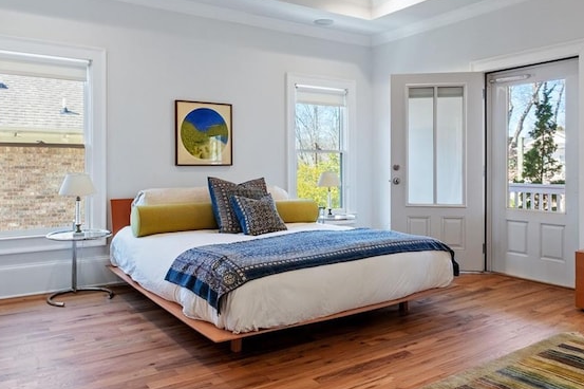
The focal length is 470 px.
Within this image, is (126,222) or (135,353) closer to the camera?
(135,353)

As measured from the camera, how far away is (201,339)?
2.98m

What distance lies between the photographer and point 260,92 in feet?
17.1

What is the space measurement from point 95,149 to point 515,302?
389 centimetres

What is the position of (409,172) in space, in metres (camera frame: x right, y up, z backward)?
(1.31, 0.24, -5.29)

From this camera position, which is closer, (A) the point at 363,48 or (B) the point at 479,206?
(B) the point at 479,206

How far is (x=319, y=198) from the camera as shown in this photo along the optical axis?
5727mm

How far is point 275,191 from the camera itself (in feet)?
15.9

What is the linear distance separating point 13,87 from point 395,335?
12.1 feet

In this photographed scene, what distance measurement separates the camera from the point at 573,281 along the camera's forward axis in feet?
14.2

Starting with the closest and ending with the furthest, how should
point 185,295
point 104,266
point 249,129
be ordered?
point 185,295 → point 104,266 → point 249,129

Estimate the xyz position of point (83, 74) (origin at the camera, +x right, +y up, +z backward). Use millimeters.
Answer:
(-1924, 1108, -4279)

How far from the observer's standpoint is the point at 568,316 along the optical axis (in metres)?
3.53

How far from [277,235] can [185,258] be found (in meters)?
0.95

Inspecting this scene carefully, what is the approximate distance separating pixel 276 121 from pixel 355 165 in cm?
123

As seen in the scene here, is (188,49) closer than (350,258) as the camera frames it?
No

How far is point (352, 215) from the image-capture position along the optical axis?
5879mm

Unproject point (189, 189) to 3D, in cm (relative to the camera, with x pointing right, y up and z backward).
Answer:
(-98, 5, -446)

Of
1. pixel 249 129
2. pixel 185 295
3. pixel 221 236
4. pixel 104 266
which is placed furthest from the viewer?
pixel 249 129

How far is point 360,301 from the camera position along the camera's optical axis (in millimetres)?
3041

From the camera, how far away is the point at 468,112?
5.04 meters

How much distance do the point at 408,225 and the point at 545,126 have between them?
5.46 ft

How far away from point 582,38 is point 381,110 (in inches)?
92.2
